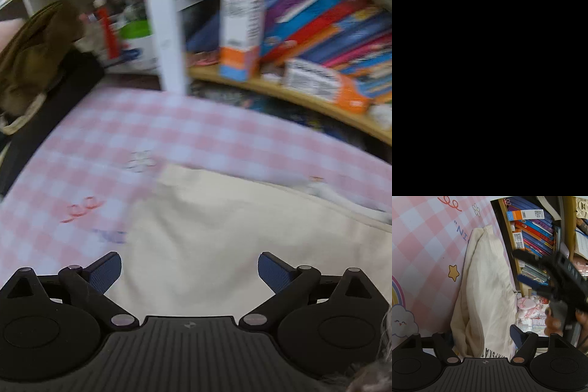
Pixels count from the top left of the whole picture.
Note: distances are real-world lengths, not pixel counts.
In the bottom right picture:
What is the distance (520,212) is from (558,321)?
0.386 m

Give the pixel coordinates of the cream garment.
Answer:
(485, 289)

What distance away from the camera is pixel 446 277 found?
142 millimetres

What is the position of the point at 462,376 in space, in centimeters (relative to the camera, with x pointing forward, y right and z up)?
(4.4, -1.4, -4.2)

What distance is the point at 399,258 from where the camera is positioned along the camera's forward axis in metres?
0.077

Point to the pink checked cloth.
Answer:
(410, 248)

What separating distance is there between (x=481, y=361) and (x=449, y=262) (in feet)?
0.436

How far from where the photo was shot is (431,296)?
0.119 meters

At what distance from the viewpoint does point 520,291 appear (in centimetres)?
74.8

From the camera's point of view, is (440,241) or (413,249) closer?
(413,249)

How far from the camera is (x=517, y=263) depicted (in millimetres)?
553

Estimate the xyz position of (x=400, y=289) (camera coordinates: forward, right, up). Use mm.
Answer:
(81, -84, 5)

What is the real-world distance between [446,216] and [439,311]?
0.141 m

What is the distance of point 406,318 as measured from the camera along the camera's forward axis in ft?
0.282

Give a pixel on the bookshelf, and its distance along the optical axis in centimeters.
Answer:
[533,238], 47.3 centimeters

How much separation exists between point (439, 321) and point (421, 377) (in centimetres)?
9.6

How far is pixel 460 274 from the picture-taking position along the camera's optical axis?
0.172m

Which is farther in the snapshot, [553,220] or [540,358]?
[553,220]

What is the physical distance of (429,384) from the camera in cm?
3.4

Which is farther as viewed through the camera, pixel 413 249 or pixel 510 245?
pixel 510 245
